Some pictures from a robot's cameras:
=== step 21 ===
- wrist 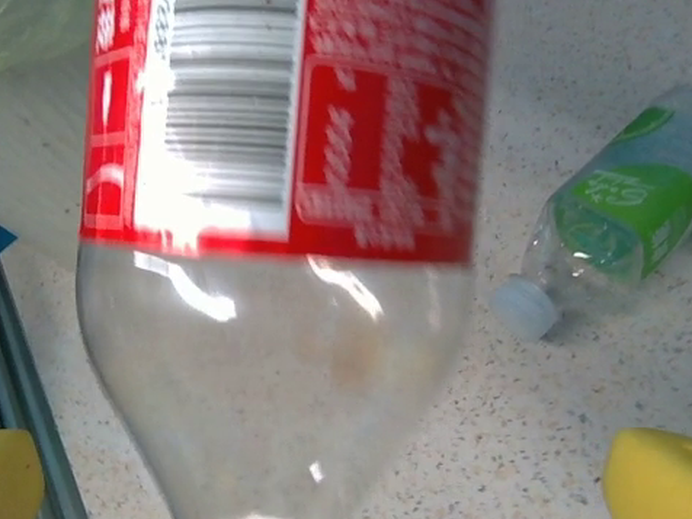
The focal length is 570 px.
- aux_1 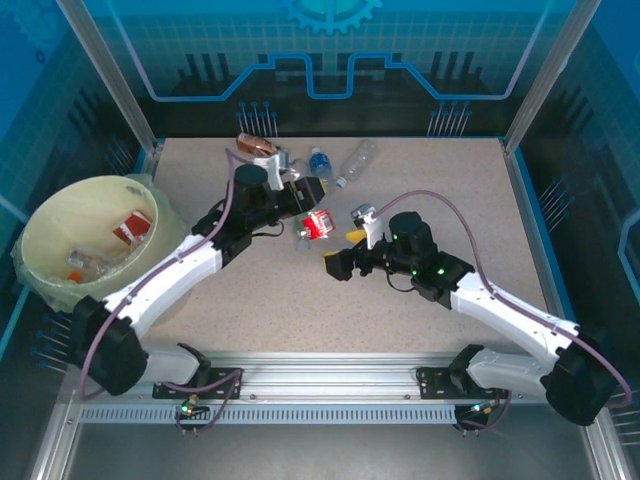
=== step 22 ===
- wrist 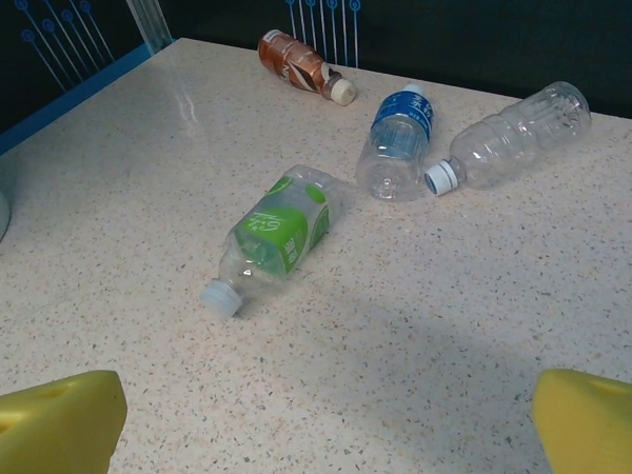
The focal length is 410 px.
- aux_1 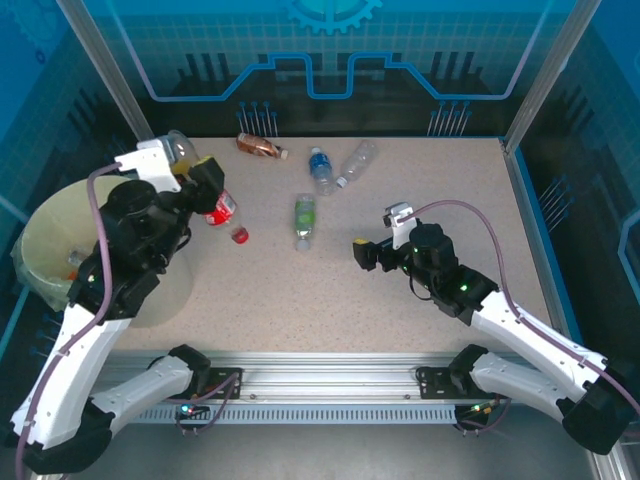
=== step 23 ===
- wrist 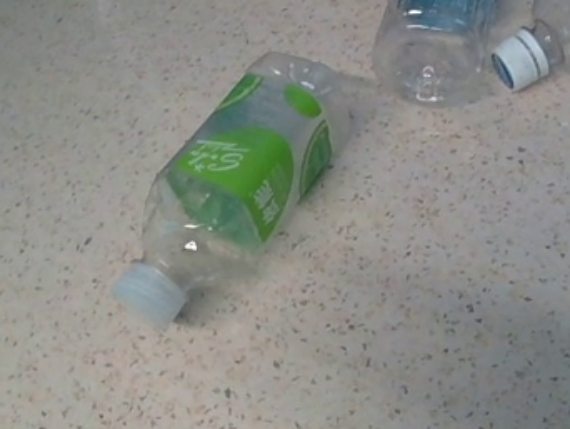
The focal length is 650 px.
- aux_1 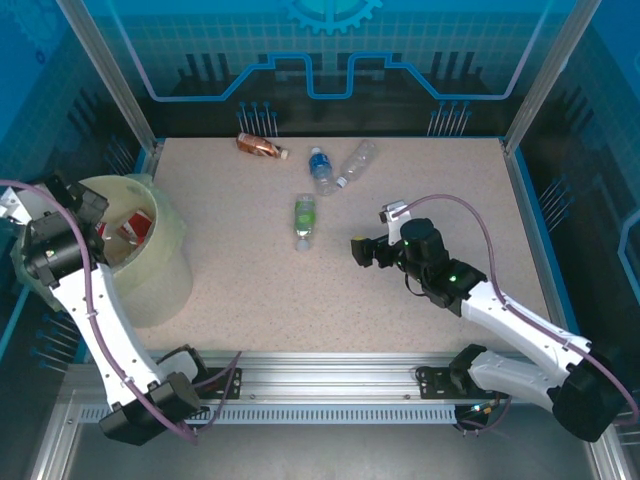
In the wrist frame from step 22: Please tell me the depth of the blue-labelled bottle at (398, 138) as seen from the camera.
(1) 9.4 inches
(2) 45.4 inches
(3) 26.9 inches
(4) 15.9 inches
(4)
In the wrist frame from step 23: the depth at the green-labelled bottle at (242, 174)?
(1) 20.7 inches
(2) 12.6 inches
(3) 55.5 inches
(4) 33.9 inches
(2)
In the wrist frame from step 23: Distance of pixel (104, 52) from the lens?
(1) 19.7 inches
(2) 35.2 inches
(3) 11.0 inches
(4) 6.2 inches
(1)
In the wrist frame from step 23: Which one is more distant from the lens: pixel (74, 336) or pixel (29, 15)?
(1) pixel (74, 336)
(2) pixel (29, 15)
(2)
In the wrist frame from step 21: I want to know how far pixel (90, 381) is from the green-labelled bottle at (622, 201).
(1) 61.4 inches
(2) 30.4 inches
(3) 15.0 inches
(3)
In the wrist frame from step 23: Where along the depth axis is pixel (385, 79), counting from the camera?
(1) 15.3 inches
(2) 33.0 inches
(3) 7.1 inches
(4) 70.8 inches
(1)
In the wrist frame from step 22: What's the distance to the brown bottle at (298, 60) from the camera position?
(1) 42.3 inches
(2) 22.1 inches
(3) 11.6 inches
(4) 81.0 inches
(2)
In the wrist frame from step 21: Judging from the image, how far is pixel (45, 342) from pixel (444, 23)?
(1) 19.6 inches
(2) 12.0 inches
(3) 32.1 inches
(1)
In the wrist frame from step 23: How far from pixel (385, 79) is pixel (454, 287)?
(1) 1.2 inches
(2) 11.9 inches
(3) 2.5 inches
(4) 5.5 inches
(4)
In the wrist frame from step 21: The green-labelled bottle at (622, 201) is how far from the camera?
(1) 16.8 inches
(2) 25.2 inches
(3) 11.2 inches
(3)
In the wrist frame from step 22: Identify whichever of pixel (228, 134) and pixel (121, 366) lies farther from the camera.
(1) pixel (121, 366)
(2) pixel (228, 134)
(2)
